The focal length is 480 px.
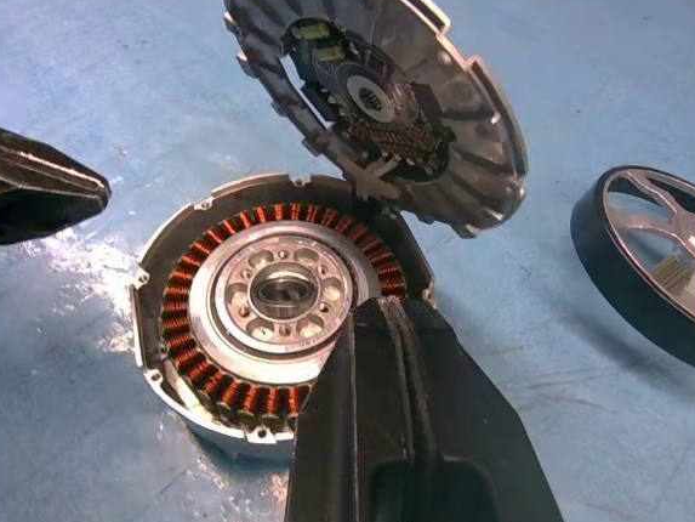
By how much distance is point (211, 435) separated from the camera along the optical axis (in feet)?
0.425

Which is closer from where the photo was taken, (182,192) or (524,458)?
(524,458)

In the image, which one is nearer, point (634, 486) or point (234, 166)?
point (634, 486)

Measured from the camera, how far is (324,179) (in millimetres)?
175

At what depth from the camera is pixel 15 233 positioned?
13.1 centimetres

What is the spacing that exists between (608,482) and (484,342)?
0.187ft

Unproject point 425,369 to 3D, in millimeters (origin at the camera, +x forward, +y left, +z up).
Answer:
(72, -12, -16)

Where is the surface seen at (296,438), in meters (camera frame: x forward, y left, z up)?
(0.066, 0.007, -0.025)

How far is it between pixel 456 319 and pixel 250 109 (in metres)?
0.151

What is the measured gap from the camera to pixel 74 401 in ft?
0.526

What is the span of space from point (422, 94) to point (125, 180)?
0.164 m

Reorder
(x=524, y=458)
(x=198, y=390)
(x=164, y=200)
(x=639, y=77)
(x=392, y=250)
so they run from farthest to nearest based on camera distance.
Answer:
(x=639, y=77), (x=164, y=200), (x=392, y=250), (x=198, y=390), (x=524, y=458)

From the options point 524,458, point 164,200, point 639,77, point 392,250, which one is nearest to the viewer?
point 524,458

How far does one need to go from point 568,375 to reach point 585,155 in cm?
11.7

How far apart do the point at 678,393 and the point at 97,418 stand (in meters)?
0.200

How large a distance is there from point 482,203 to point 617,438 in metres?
0.101

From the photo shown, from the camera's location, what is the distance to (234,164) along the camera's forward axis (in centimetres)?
22.6

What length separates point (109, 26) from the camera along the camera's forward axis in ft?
0.939

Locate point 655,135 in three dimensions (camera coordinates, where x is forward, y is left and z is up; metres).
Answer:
(0.245, -0.156, 0.064)

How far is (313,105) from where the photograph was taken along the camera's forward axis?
0.148m

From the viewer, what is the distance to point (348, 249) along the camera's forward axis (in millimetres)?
164

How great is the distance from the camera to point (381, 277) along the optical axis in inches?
6.32
